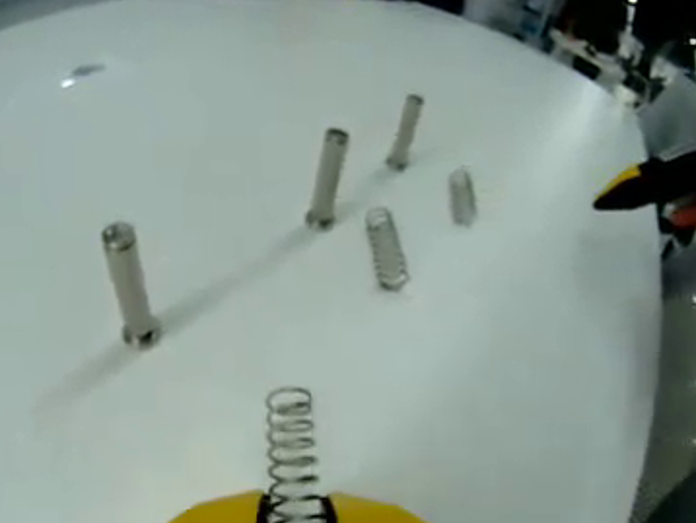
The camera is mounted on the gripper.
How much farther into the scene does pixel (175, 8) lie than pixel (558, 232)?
0.352m
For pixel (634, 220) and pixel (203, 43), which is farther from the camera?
Pixel (203, 43)
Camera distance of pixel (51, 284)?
0.164m
